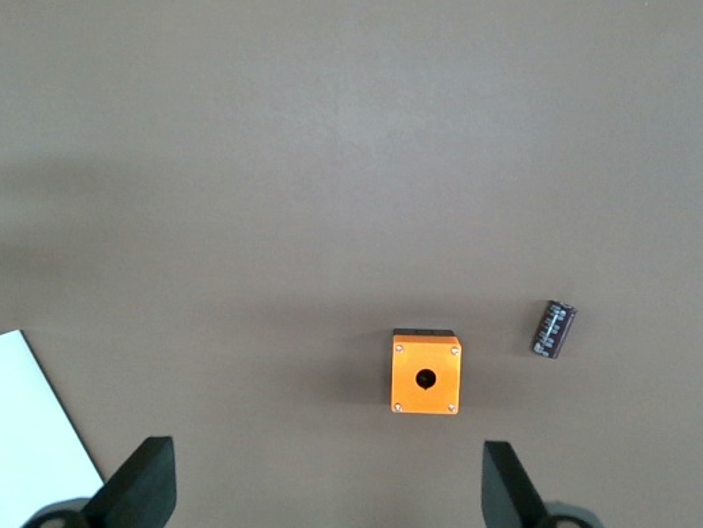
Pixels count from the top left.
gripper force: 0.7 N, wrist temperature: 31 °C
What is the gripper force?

The gripper force is 0.7 N.

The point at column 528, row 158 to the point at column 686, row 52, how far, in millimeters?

202 millimeters

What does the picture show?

A plain greyish-brown surface holds an orange box with a round hole and a small dark cylinder, with a pale flat panel at the lower left and two dark gripper fingers at the bottom edge.

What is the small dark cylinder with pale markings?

It looks like an electrolytic capacitor.

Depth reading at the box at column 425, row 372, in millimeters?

564 millimeters

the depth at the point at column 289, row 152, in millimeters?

597 millimeters

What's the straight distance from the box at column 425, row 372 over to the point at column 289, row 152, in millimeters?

287 millimeters

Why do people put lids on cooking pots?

A lid keeps heat and steam in, so food cooks faster.

